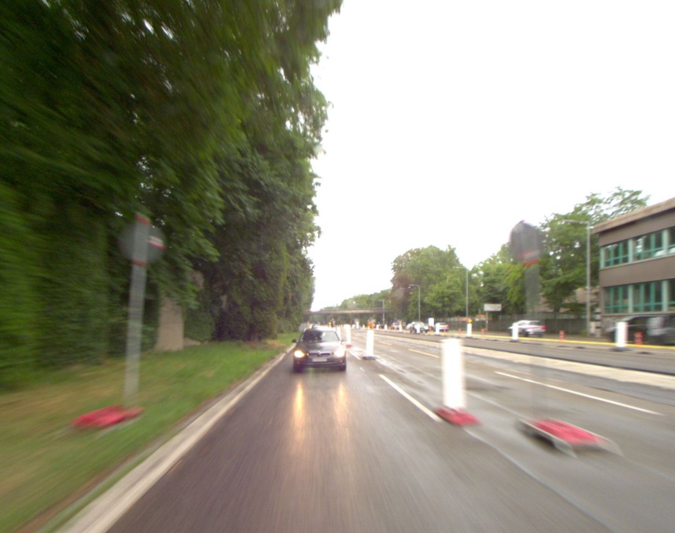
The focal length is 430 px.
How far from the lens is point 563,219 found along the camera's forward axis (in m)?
47.3

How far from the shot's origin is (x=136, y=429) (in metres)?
5.50

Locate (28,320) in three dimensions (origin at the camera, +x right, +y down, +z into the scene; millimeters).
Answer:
(-5310, 938, 7036)

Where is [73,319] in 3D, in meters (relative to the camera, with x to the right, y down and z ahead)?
(-6.66, 1.34, 10.35)

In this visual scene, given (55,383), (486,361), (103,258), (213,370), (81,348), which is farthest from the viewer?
(486,361)

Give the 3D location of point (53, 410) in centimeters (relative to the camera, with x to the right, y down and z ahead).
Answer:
(-449, 225, 628)

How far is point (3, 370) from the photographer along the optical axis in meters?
6.40

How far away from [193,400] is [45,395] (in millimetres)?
2662

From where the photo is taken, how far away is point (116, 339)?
44.0ft

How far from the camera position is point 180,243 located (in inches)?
551

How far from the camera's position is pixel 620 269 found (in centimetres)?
3960

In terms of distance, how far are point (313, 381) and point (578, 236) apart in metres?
37.9

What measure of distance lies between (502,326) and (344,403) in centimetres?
5964

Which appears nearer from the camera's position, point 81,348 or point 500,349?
point 81,348

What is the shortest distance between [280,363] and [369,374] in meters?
5.12

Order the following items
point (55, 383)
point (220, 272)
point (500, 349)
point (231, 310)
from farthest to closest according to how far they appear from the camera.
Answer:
point (231, 310)
point (220, 272)
point (500, 349)
point (55, 383)

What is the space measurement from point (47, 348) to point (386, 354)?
1663 cm

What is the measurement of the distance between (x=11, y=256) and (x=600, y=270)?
48.0m

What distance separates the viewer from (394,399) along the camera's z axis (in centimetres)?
959

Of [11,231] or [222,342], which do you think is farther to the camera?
[222,342]

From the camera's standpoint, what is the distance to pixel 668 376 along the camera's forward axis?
11.8 metres

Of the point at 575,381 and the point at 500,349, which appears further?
the point at 500,349

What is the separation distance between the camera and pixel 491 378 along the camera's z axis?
12872 millimetres
